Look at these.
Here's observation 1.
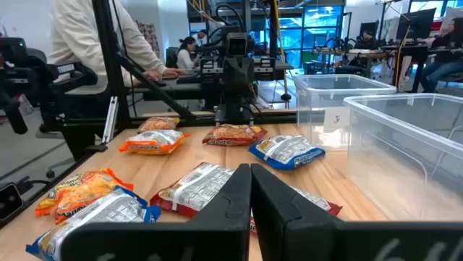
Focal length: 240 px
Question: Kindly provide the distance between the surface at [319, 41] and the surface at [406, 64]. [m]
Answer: 1.930

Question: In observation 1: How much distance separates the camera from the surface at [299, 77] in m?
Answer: 0.715

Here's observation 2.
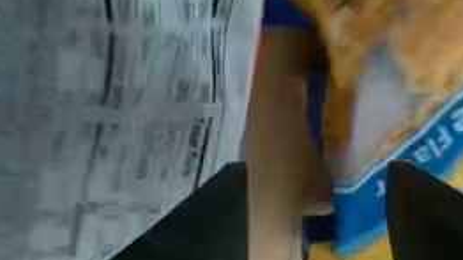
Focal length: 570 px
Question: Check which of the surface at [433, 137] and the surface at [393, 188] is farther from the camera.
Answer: surface at [433, 137]

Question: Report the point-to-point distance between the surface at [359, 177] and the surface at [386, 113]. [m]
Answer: 0.017

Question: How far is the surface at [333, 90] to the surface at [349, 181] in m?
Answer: 0.023

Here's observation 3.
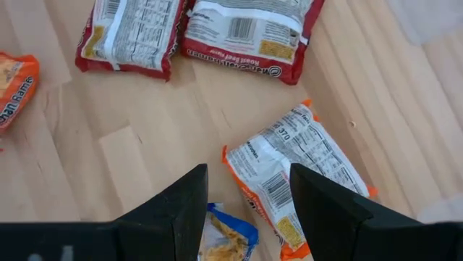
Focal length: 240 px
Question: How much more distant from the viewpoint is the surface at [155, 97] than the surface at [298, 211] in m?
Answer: 0.180

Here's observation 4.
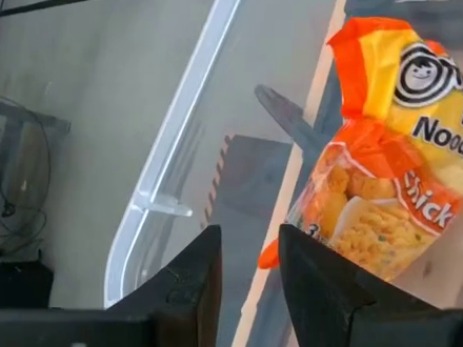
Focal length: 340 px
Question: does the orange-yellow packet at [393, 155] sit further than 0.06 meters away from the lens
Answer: Yes.

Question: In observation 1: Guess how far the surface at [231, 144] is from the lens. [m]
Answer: 0.606

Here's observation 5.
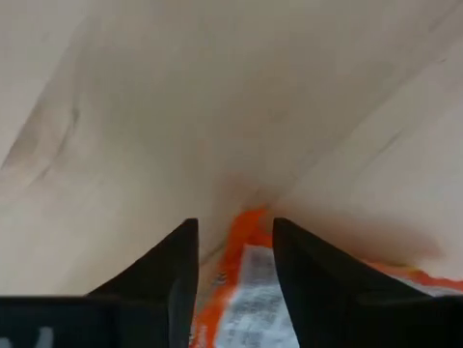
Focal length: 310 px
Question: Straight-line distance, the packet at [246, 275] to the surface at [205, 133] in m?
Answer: 0.057

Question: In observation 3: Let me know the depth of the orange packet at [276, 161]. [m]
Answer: 0.228

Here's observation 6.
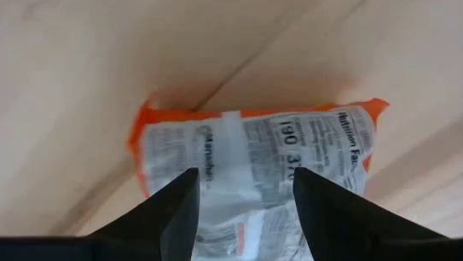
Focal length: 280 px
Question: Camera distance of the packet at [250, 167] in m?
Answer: 0.109

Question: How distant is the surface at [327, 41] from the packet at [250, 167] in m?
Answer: 0.069

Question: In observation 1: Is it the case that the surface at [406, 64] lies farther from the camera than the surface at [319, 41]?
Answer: No.

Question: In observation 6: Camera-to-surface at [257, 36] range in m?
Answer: 0.122

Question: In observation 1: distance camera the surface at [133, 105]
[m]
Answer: 0.862

